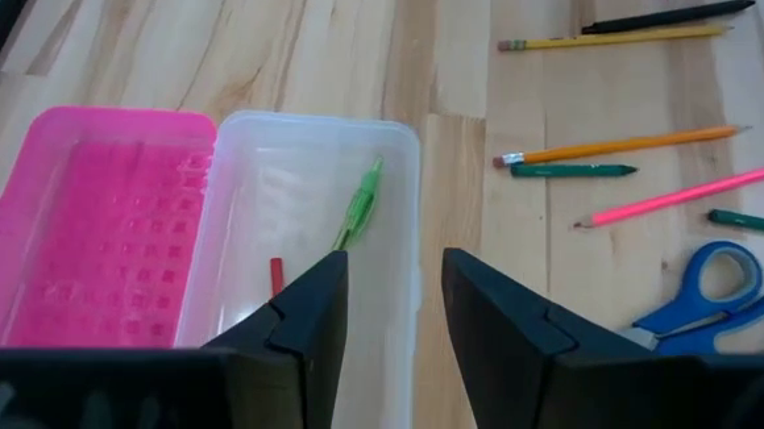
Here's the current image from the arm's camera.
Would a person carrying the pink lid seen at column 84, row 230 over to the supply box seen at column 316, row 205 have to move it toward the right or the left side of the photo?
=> right
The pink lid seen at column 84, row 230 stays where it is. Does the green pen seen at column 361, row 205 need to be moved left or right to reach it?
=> left
